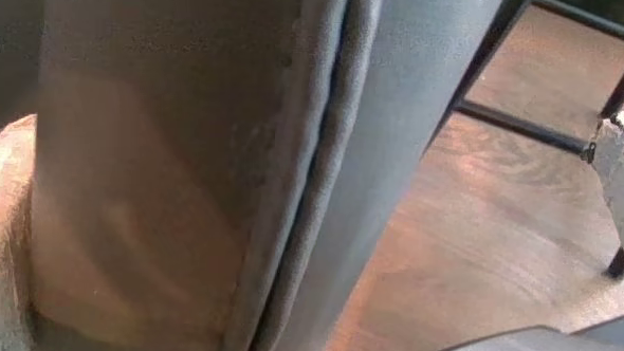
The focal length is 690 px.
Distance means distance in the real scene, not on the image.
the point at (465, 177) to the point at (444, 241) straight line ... 6.6 in.
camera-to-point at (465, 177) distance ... 47.9 in.
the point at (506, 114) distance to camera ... 53.8 in.
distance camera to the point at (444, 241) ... 43.2 in.
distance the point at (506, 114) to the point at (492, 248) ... 14.1 in.
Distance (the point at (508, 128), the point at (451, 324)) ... 19.7 in.
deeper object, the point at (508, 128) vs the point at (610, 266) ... The point at (508, 128).
